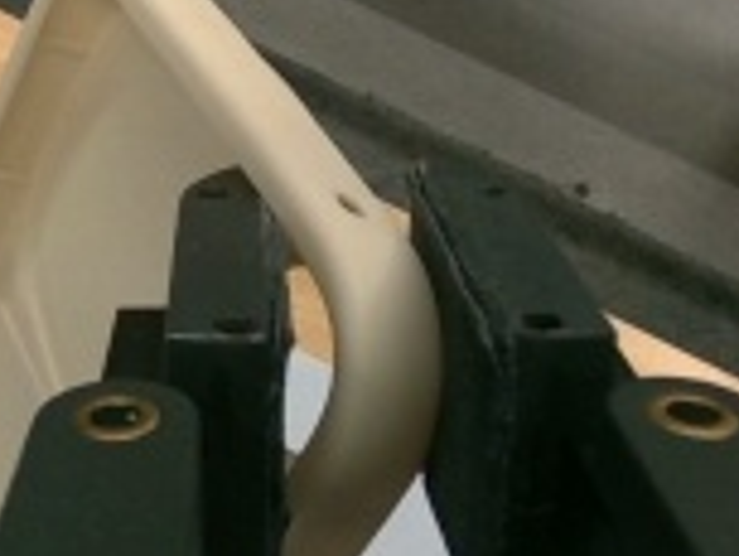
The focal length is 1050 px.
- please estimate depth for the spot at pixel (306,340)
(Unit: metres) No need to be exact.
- 0.32 m
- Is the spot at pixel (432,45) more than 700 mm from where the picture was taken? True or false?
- true
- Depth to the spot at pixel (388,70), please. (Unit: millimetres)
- 1516 mm
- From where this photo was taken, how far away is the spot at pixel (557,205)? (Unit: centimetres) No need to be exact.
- 145 cm
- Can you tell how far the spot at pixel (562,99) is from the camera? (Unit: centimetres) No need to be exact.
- 161 cm
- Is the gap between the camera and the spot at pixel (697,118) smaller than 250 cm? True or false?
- true
